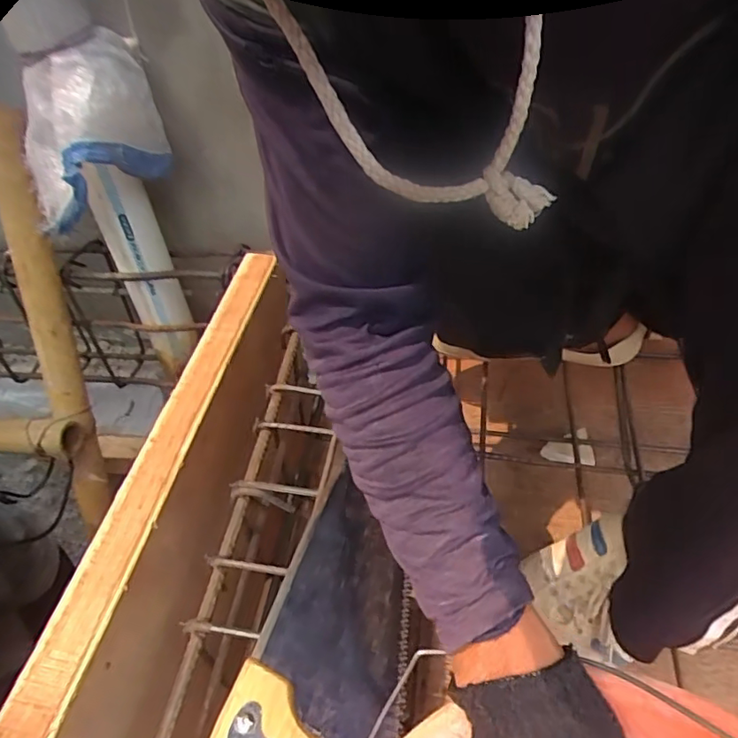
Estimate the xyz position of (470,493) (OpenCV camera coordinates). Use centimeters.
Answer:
(5.9, 7.2, 32.1)

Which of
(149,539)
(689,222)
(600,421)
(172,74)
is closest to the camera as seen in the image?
(689,222)

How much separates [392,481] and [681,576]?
0.546ft

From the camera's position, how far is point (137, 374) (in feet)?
3.354

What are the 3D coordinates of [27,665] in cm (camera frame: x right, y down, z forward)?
(-23.9, 20.8, 38.7)

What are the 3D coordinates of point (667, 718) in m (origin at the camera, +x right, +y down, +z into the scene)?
(0.152, 0.177, 0.280)

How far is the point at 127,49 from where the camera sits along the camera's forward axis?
2.364 feet

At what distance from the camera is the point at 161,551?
0.472m

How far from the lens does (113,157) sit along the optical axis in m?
0.695

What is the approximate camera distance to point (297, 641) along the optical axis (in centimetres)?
41.5

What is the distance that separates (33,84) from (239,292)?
0.373 metres

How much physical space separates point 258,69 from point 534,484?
0.501 meters

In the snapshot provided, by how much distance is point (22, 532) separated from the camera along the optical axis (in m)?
0.790

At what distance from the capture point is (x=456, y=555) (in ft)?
0.985

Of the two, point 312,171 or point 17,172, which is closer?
point 312,171

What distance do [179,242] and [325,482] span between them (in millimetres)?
586

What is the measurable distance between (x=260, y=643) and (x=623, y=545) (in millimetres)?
277

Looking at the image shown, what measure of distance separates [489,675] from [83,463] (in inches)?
32.21

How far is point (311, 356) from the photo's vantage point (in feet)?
1.162

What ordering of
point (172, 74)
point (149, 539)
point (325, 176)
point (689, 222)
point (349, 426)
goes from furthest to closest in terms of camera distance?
point (172, 74)
point (149, 539)
point (349, 426)
point (325, 176)
point (689, 222)

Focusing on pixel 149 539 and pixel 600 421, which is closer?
pixel 149 539

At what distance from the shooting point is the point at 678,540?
318 millimetres

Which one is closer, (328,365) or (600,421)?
(328,365)
